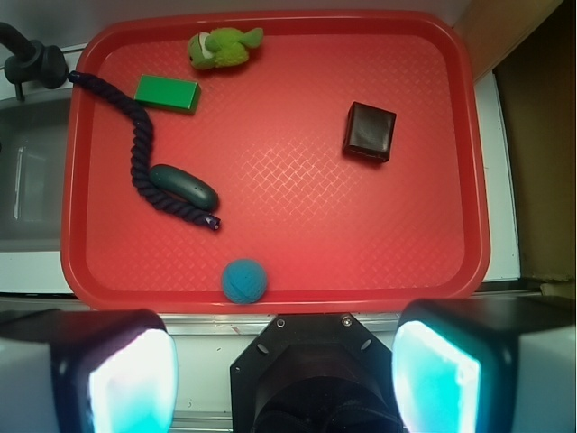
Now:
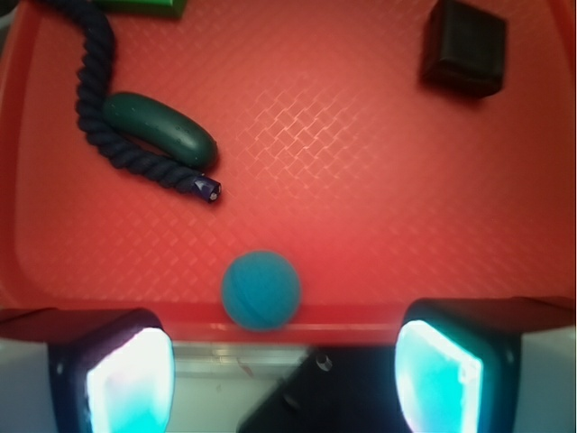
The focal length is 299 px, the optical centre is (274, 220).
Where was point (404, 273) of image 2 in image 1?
[332, 272]
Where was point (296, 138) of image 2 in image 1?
[266, 190]
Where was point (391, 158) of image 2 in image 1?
[323, 202]
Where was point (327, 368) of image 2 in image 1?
[283, 326]
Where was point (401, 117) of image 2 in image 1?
[329, 177]
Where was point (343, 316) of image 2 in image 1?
[294, 297]
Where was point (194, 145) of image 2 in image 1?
[205, 197]
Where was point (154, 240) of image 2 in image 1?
[179, 253]
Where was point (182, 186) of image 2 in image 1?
[197, 221]
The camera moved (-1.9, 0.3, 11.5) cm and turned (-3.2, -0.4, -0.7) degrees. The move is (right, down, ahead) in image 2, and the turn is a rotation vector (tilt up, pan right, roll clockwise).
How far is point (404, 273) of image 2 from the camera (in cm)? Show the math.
Same point in image 1: (332, 272)
Lens distortion: small
Corrected for the turn = (332, 272) rotated by (3.2, 0.4, 0.7) degrees = (333, 256)
Parallax in x = 333 - 404 = -71 px
Pixels from centre = 333 - 274 = 59 px
Depth = (focal length * move right - pixels from centre * move ahead) / parallax = (299 * (-1.9) - 59 * 11.5) / (-71) = (-568.1 - 678.5) / (-71) = -1246.6 / (-71) = 17.6 cm
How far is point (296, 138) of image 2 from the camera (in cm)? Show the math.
Same point in image 1: (266, 190)
Lens distortion: small
Corrected for the turn = (266, 190) rotated by (3.2, 0.4, 0.7) degrees = (269, 173)
Parallax in y = 173 - 138 = 35 px
Pixels from centre = 173 - 220 = -47 px
Depth = (focal length * move down - pixels from centre * move ahead) / parallax = (299 * 0.3 - (-47) * 11.5) / 35 = (89.7 - (-540.5)) / 35 = 630.2 / 35 = 18.0 cm
